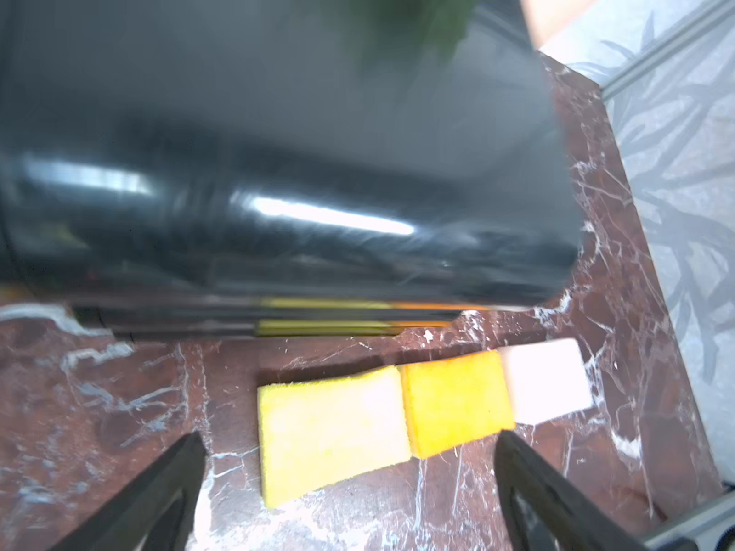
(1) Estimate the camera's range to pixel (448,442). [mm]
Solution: The depth is 271 mm.
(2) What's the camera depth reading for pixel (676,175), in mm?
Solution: Close to 629 mm.
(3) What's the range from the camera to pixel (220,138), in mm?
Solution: Estimated at 68 mm.
